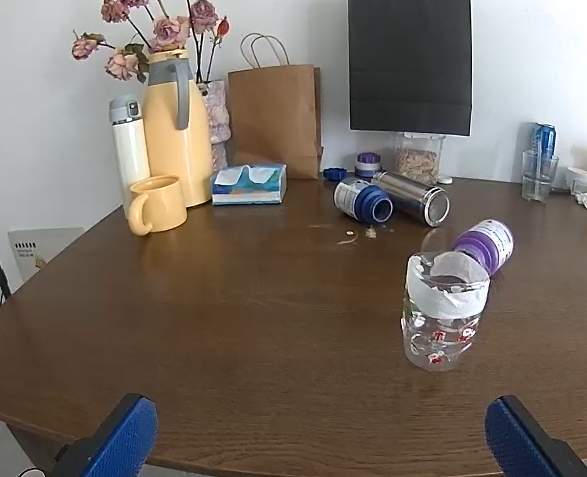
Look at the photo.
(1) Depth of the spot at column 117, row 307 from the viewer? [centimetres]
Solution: 42.2 centimetres.
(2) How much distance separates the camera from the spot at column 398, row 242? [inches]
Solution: 21.4 inches.
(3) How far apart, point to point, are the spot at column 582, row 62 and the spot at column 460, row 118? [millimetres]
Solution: 415 millimetres.
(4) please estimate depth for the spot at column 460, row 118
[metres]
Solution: 0.704 metres.
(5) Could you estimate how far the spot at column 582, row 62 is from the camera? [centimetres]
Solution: 68.4 centimetres.
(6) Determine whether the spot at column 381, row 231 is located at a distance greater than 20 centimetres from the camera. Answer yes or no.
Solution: Yes.
